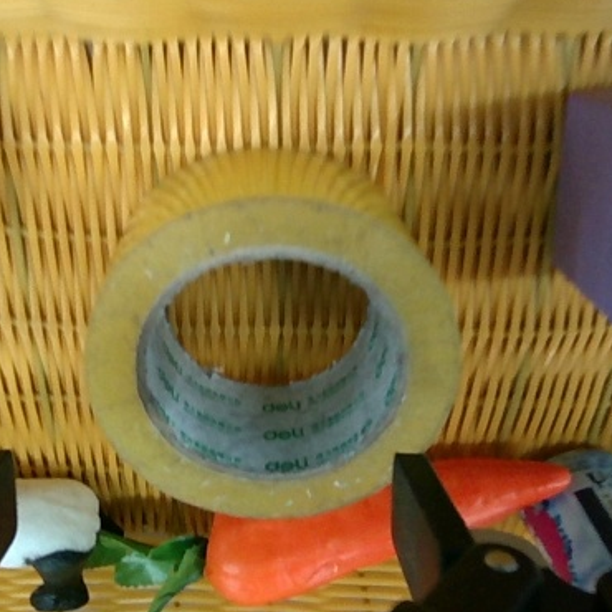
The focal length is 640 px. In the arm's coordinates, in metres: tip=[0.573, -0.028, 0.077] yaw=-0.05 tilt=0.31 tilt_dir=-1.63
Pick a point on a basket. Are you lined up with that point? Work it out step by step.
Basket: pixel (406, 52)
Going straight down, the gripper lands at: (215, 331)
Gap right in the picture ≈ 0.064 m
Gap up in the picture ≈ 0.099 m
Picture right, in the arm's axes = (cos(yaw), sin(yaw)) = (cos(-0.05), sin(-0.05)) = (0.999, -0.050)
Picture up, in the arm's axes = (-sin(yaw), cos(yaw)) = (0.050, 0.999)
Move = gap right * picture right + gap up * picture up = 0.064 * (0.999, -0.050) + 0.099 * (0.050, 0.999) = (0.069, 0.096) m
Goal = tip + move = (0.573, -0.028) + (0.069, 0.096) = (0.642, 0.068) m
Length of the move = sqrt(0.069^2 + 0.096^2) = 0.118 m
Lined up (within 0.02 m)? 0.118 >= 0.02, so no
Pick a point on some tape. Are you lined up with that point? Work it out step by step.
Tape: pixel (232, 447)
Going straight down, the gripper lands at: (215, 331)
Gap right in the picture ≈ 0.006 m
Gap up in the picture ≈ -0.024 m
Picture right, in the arm's axes = (cos(yaw), sin(yaw)) = (cos(-0.05), sin(-0.05)) = (0.999, -0.050)
Picture up, in the arm's axes = (-sin(yaw), cos(yaw)) = (0.050, 0.999)
Move = gap right * picture right + gap up * picture up = 0.006 * (0.999, -0.050) + (-0.024) * (0.050, 0.999) = (0.005, -0.024) m
Goal = tip + move = (0.573, -0.028) + (0.005, -0.024) = (0.578, -0.052) m
Length of the move = sqrt(0.005^2 + (-0.024)^2) = 0.025 m
Lined up (within 0.02 m)? 0.025 >= 0.02, so no
